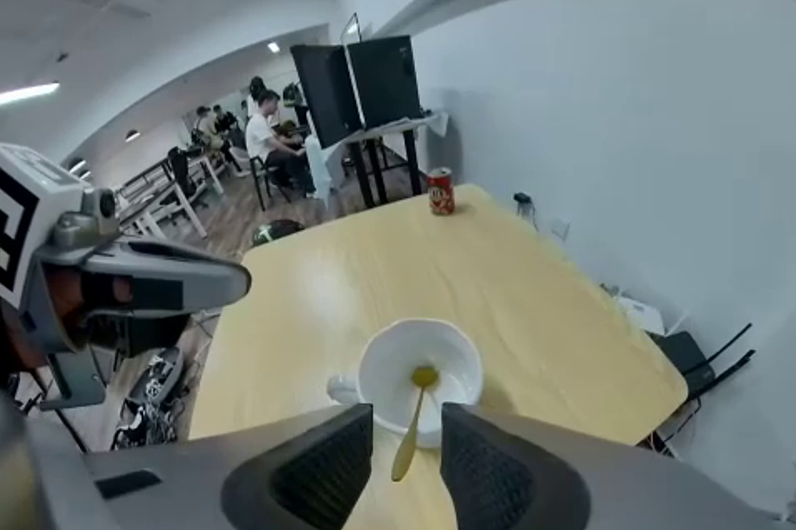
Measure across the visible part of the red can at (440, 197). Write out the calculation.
Physical span: about 9.3 cm
Edge pixels: (437, 168), (443, 214)
Span in the image = sqrt((443 - 437)^2 + (214 - 168)^2) = 46 px
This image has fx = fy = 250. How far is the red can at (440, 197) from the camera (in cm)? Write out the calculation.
Depth = focal length * physical span / span in the image = 250 * 9.3 / 46 = 50.5 cm
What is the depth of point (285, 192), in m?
2.828
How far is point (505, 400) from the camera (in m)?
0.234
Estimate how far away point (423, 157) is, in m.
2.218
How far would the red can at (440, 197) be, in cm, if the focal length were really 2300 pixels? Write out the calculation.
Depth = focal length * physical span / span in the image = 2300 * 9.3 / 46 = 465.0 cm
